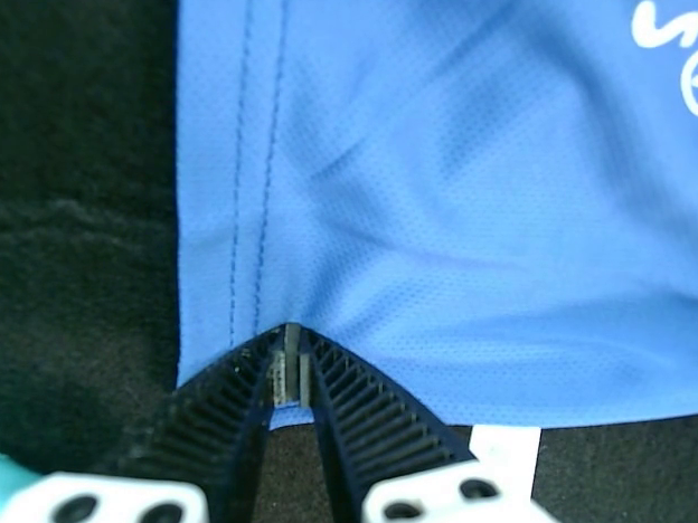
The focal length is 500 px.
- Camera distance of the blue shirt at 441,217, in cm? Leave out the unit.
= 13.1
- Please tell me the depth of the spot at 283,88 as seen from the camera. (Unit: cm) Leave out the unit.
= 11.3
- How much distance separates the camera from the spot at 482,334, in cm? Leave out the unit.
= 15.0
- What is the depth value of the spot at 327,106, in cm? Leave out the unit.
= 11.7
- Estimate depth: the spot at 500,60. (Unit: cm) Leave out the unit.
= 12.5
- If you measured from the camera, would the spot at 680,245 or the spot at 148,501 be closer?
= spot at 148,501
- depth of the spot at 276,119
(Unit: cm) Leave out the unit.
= 11.5
